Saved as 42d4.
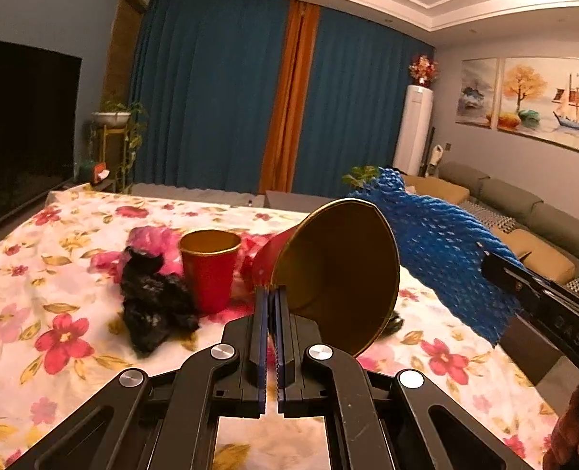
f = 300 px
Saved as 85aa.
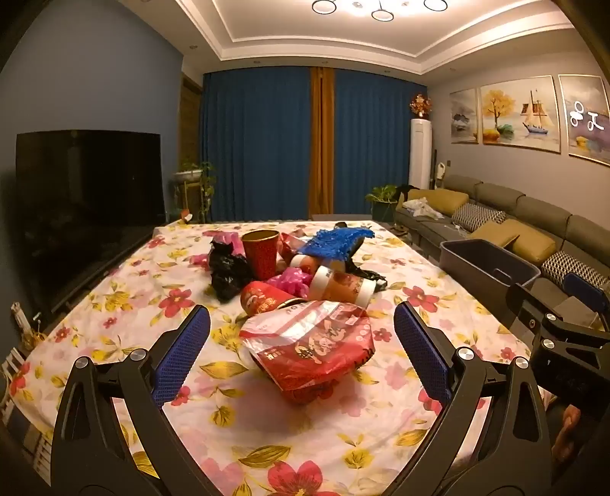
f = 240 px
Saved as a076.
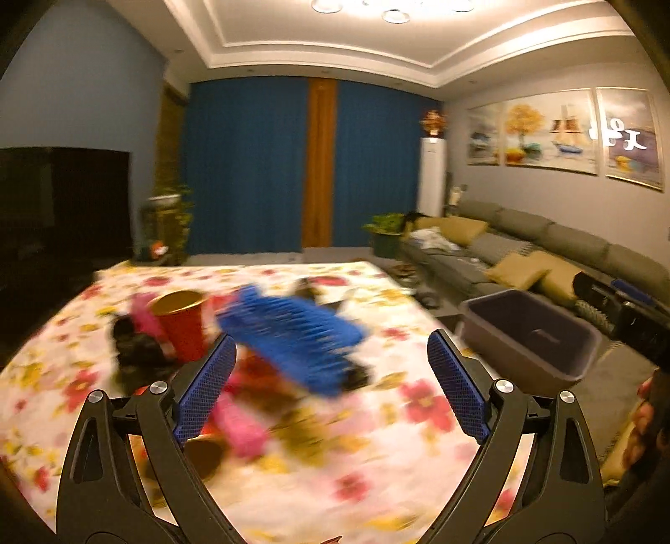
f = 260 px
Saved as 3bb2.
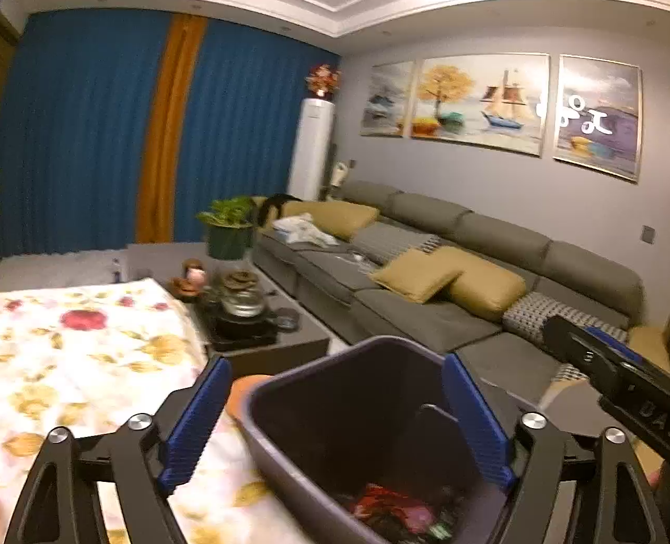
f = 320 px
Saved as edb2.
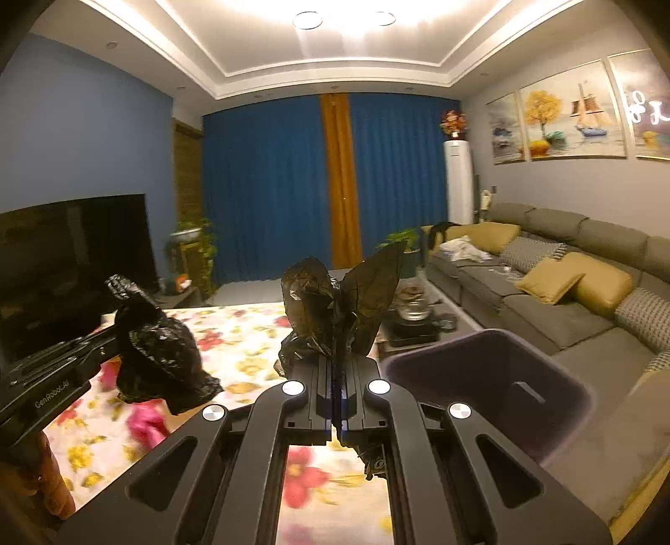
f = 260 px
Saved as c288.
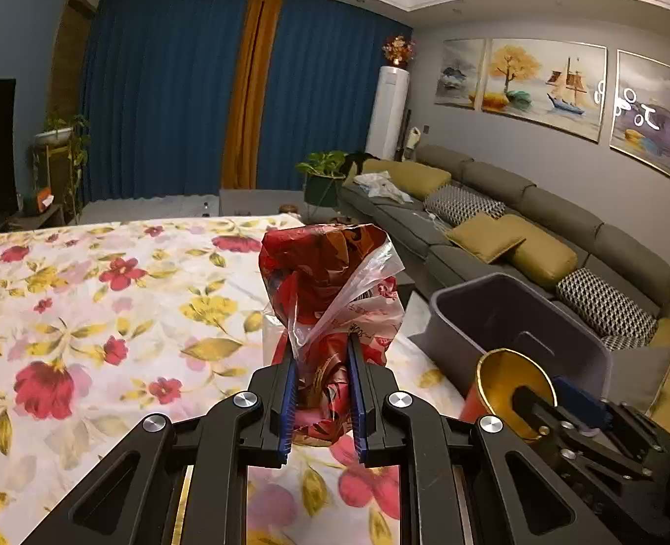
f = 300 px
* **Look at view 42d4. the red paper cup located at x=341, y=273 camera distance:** 0.5 ft
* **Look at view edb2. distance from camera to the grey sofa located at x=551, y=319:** 3.3 ft
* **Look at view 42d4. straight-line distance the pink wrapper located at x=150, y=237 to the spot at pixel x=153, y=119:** 10.4 ft
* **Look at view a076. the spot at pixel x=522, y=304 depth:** 1.4 ft
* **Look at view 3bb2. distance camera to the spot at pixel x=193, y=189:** 9.4 ft
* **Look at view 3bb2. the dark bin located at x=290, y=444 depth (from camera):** 0.9 ft
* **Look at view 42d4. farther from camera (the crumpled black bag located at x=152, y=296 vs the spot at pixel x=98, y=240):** the spot at pixel x=98, y=240
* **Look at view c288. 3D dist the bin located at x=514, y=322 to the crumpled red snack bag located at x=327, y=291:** 1.3 ft
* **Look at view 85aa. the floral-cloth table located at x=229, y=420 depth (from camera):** 0.6 ft
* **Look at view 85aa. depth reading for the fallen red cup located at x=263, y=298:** 1.0 ft
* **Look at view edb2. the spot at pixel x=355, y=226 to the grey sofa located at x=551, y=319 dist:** 8.5 ft
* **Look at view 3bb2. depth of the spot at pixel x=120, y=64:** 6.5 ft
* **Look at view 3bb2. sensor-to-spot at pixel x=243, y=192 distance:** 10.4 ft
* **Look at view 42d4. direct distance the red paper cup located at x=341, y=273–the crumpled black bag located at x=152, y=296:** 0.6 ft
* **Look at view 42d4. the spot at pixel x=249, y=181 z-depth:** 10.9 ft
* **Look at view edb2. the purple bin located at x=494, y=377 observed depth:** 1.1 ft
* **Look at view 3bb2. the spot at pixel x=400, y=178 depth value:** 8.8 ft
